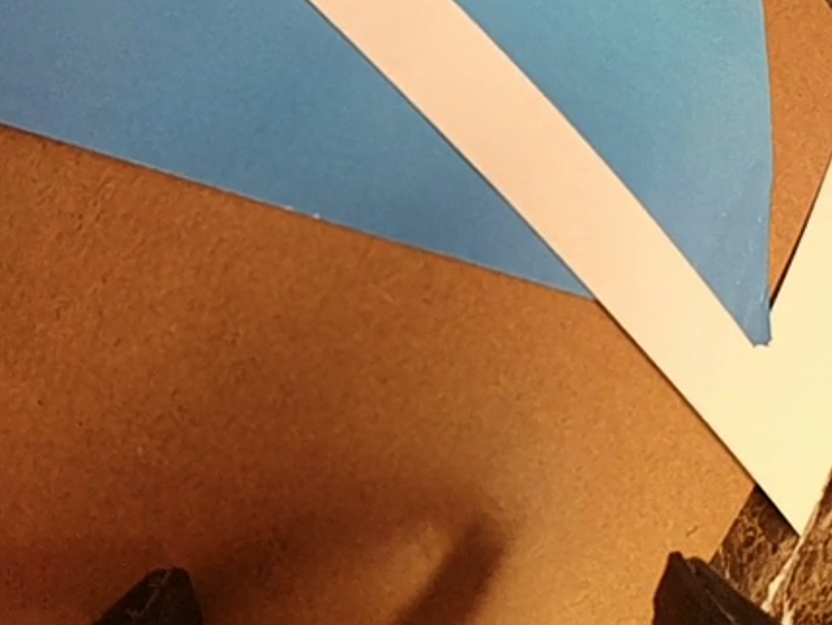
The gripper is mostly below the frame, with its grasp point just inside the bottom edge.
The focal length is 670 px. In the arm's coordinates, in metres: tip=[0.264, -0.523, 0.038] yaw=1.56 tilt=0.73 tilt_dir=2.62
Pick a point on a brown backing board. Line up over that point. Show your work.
Brown backing board: at (95, 368)
Spot straight below the gripper: (386, 576)
Offset right in the image ≈ -0.049 m
Offset up in the image ≈ 0.036 m
Image right, in the arm's axes = (cos(yaw), sin(yaw)) = (cos(1.56), sin(1.56)) = (0.011, 1.000)
Image up, in the arm's axes = (-sin(yaw), cos(yaw)) = (-1.000, 0.011)
Move = offset right × image right + offset up × image up = -0.049 × (0.011, 1.000) + 0.036 × (-1.000, 0.011) = (-0.037, -0.049) m
Goal = tip + move = (0.264, -0.523) + (-0.037, -0.049) = (0.227, -0.572) m
Length of the move = √((-0.037)² + (-0.049)²) = 0.061 m
Lined up before moving (within 0.02 m)? 0.061 ≥ 0.02, so no
